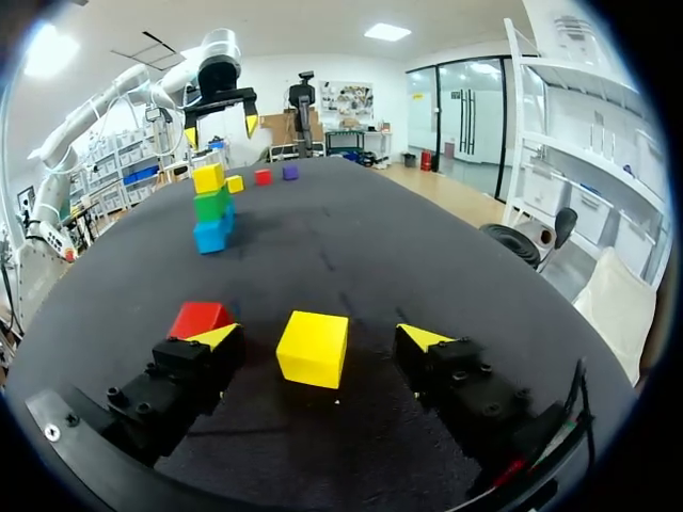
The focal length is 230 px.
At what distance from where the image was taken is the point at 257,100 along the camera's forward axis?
359.7 centimetres

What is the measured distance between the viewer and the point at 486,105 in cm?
236.3

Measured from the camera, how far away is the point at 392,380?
10.5 cm

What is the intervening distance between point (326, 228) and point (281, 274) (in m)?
0.10

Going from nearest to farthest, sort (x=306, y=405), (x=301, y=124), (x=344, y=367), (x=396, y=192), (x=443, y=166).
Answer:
(x=306, y=405) < (x=344, y=367) < (x=396, y=192) < (x=301, y=124) < (x=443, y=166)

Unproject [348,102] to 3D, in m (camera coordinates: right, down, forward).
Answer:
(0.459, -3.078, 4.049)

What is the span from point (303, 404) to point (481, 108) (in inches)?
165.57

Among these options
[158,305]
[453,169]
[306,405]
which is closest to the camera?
[306,405]

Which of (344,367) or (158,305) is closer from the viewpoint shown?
(344,367)

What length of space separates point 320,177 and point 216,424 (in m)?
0.50

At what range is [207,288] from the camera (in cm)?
17.8

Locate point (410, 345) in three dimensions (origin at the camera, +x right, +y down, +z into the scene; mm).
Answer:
(37, 43, 88)

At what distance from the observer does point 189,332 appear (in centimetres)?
10.1

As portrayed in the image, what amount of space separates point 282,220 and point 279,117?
4.16 metres

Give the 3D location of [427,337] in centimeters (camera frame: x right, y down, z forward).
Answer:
(4.4, 3.9, 8.6)

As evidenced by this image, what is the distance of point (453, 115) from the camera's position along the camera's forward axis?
3178 millimetres

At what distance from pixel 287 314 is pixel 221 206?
166 mm

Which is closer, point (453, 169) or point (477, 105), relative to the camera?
point (477, 105)

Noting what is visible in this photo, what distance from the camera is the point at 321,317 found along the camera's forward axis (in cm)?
11.4

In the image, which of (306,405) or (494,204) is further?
(494,204)

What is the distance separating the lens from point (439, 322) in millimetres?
136

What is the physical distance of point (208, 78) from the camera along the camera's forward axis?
252mm

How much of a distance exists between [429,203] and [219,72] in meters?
0.41
